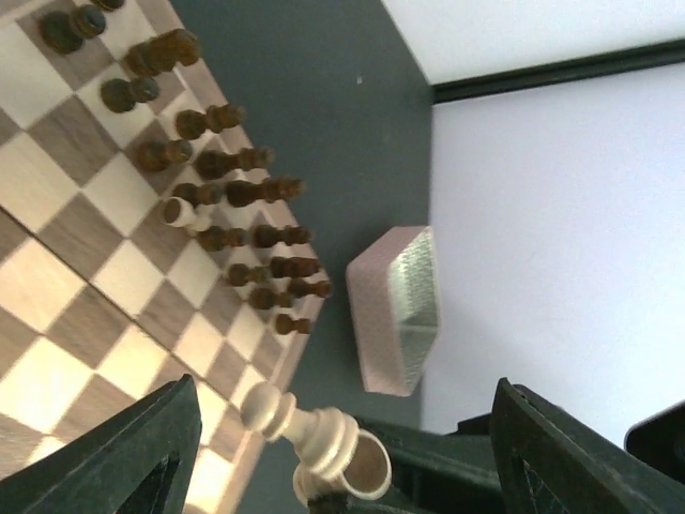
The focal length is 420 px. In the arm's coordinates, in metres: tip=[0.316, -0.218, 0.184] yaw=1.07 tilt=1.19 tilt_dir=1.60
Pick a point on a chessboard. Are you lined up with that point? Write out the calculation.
Chessboard: pixel (118, 305)
Spot straight below the gripper: (314, 399)
Gap right in the image ≈ 0.048 m, ignoring height (the point only appears left of the landing spot because of the viewpoint)
Gap up in the image ≈ 0.015 m
Image right, in the arm's axes = (cos(yaw), sin(yaw)) = (cos(1.07), sin(1.07)) = (0.480, 0.877)
Image up, in the arm's axes = (-sin(yaw), cos(yaw)) = (-0.877, 0.480)
Move = gap right · image right + gap up · image up = 0.048 · (0.480, 0.877) + 0.015 · (-0.877, 0.480) = (0.010, 0.049) m
Goal = tip + move = (0.316, -0.218) + (0.010, 0.049) = (0.326, -0.169) m
Distance to move = √(0.010² + 0.049²) = 0.050 m
Lined up (within 0.02 m)? 0.050 ≥ 0.02, so no
